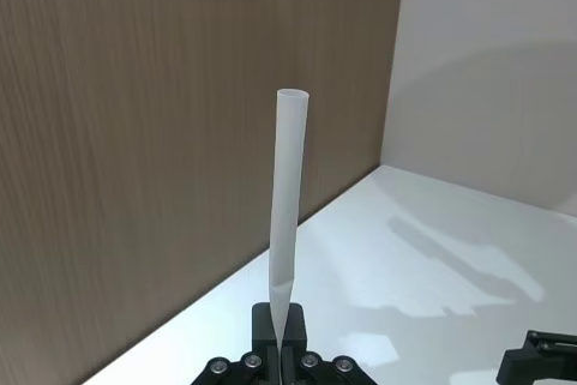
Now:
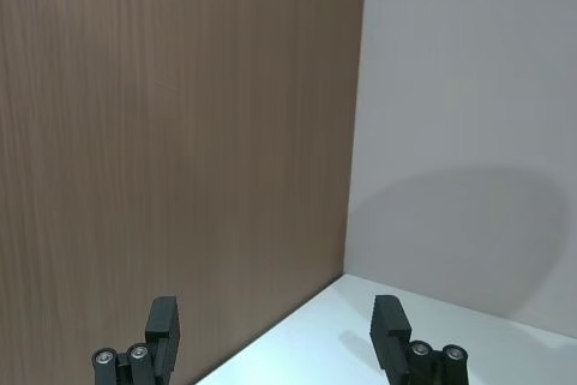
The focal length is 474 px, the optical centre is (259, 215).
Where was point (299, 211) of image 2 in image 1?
[339, 97]
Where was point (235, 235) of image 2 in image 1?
[275, 122]
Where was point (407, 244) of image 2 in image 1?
[451, 132]
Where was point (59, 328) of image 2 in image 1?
[103, 216]
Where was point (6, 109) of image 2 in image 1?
out of view
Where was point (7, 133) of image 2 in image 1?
[33, 2]
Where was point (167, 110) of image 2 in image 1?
out of view
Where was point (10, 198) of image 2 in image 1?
[43, 78]
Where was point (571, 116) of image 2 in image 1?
out of view
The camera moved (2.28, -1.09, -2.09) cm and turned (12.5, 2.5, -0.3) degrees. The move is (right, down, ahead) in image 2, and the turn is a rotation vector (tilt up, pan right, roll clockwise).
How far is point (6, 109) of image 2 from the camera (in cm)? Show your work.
Match in image 1: out of view, so can't triangulate
Depth ≈ 32.6 cm
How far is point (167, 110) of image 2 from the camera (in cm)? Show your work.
Match in image 1: out of view, so can't triangulate
Depth ≈ 44.5 cm
